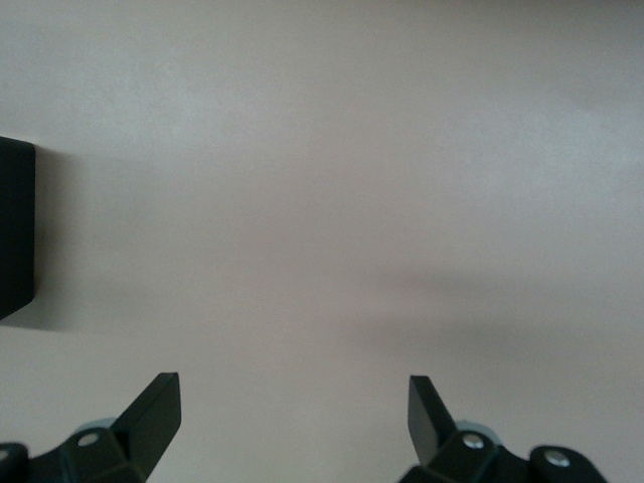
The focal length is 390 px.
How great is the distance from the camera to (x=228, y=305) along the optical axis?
0.56 metres

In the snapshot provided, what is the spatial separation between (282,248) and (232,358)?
181 mm

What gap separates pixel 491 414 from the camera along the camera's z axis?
59.2cm

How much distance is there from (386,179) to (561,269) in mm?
287

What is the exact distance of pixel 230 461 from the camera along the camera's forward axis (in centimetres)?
59.7

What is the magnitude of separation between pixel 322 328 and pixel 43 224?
1.353 ft

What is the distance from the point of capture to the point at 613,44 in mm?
507

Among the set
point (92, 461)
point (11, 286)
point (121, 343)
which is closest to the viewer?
point (92, 461)

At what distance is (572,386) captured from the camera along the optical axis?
1.927ft

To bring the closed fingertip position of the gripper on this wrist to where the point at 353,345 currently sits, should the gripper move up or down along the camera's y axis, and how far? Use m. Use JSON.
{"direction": "down", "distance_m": 0.090}

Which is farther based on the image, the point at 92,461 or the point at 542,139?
the point at 542,139

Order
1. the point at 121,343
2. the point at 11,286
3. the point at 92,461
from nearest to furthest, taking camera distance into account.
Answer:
1. the point at 92,461
2. the point at 11,286
3. the point at 121,343

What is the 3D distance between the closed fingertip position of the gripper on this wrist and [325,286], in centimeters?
38.9

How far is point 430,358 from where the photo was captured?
1.886ft

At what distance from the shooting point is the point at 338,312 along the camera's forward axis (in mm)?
560

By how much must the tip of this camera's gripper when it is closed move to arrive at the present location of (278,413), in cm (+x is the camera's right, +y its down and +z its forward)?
(-5.9, 19.7, 42.1)

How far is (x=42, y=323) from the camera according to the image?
554 millimetres

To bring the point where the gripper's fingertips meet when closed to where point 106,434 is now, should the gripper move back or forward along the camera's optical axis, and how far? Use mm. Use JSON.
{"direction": "back", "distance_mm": 49}

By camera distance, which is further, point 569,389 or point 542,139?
point 569,389

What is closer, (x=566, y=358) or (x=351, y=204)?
(x=351, y=204)

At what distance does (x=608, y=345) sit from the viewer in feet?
1.90

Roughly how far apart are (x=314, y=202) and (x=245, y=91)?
172mm

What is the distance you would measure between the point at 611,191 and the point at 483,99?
22.6 centimetres

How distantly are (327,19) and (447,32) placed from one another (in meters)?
0.16

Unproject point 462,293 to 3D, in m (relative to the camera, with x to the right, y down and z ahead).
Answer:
(0.198, 0.072, 0.559)

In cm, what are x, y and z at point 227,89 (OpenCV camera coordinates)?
(-12.6, -20.1, 50.6)

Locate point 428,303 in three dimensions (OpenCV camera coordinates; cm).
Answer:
(14.9, 8.7, 56.1)
